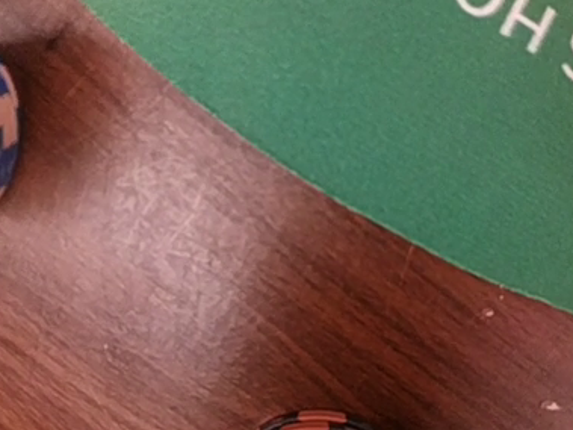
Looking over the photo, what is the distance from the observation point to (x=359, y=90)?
9.1 cm

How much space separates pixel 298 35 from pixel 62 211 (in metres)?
0.061

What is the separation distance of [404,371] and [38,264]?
8.5 centimetres

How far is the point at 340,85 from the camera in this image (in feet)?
0.299

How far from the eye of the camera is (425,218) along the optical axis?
0.094m

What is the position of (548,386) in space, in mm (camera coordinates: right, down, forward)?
(58, 39, 100)

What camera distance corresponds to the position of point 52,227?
106 mm

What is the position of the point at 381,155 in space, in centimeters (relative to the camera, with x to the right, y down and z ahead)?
(1.7, -1.1, 9.3)

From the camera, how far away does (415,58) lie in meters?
0.088

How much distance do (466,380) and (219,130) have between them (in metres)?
0.073

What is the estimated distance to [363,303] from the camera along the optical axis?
101 millimetres

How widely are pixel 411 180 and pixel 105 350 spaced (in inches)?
3.03

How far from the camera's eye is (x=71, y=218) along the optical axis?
0.105 meters

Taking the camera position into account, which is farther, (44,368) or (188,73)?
(44,368)

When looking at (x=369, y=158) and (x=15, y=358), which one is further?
(x=15, y=358)

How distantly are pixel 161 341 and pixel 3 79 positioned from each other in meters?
0.066

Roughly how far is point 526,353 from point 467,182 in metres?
0.041

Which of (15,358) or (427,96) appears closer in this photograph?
(427,96)

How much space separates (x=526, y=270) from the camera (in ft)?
0.306

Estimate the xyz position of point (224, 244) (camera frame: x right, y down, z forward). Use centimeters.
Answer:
(-1.2, 0.6, 10.2)

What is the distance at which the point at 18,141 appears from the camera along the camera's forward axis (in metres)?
0.103
